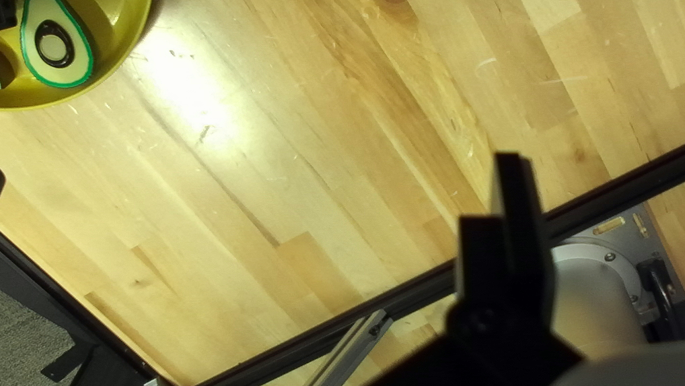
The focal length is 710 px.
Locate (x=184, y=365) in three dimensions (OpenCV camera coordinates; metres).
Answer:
(-0.151, 0.167, 0.717)

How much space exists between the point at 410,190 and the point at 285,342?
0.207 meters

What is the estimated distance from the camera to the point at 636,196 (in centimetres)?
57.1

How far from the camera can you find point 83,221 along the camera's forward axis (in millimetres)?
634

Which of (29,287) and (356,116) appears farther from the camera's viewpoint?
(29,287)

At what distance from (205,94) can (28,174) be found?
166mm

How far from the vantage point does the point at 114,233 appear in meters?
0.639

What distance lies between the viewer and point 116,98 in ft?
1.873

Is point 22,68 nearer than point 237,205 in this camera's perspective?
Yes

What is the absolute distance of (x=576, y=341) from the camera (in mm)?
509

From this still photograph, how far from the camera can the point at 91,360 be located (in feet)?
6.047

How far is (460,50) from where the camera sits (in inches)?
20.87

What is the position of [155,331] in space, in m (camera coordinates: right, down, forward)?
(-0.173, 0.129, 0.696)

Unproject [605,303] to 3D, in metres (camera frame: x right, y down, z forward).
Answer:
(0.205, 0.086, 0.534)

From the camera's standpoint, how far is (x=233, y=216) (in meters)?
0.622

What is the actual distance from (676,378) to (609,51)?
49.9 cm

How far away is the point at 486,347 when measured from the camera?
0.314 ft

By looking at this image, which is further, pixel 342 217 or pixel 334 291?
pixel 334 291

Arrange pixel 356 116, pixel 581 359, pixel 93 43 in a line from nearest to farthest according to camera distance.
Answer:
pixel 581 359
pixel 93 43
pixel 356 116

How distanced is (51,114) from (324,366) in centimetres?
29.8

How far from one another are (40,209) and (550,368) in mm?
606

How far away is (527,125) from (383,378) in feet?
1.596

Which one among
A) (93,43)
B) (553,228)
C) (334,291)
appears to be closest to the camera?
(93,43)
